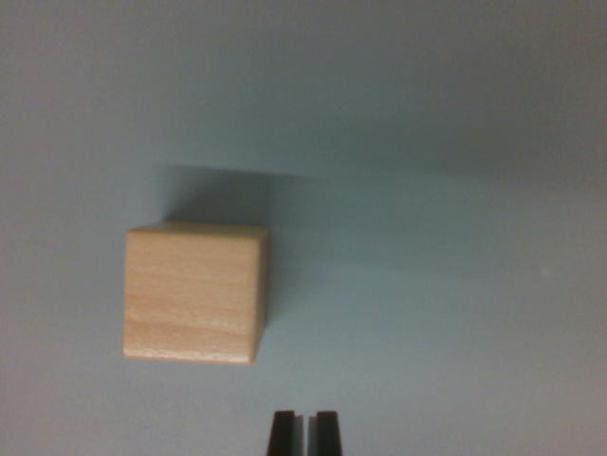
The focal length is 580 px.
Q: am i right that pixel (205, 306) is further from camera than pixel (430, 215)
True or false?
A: false
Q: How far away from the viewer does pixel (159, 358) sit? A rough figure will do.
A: 20 centimetres
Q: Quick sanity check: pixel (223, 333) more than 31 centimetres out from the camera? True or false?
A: false
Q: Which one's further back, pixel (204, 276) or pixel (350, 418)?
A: pixel (350, 418)
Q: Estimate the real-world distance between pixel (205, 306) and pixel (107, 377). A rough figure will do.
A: 7 centimetres
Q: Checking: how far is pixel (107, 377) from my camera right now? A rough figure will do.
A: 24 centimetres
